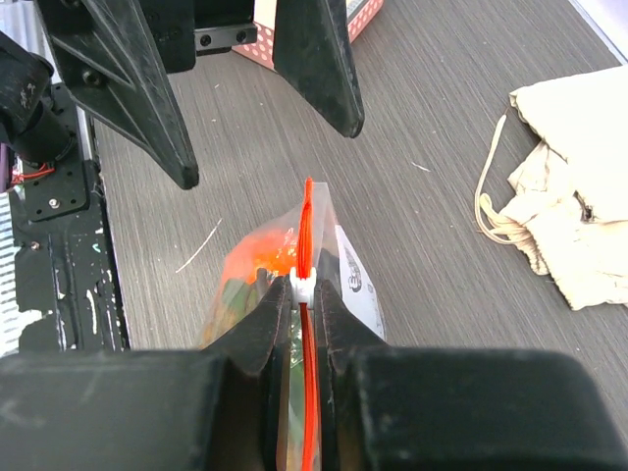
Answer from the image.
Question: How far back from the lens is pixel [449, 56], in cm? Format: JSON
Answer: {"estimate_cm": 53.0}

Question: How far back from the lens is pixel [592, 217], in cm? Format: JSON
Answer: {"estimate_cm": 38.8}

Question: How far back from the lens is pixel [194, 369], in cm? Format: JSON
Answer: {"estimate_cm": 3.4}

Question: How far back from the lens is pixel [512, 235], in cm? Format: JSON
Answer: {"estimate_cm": 42.6}

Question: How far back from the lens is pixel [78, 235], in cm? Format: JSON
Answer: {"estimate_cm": 44.3}

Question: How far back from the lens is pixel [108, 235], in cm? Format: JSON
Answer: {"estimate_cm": 44.6}

